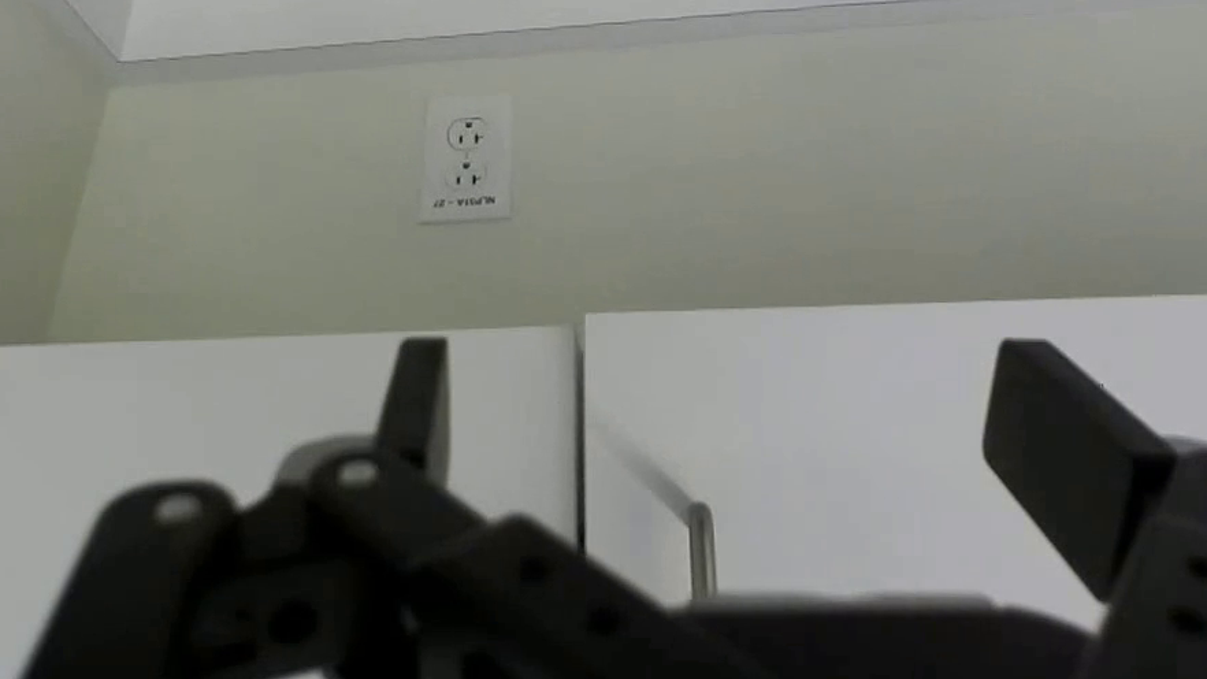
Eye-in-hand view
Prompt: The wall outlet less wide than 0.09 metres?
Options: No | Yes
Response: Yes

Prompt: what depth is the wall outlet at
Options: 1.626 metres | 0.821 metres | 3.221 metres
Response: 0.821 metres

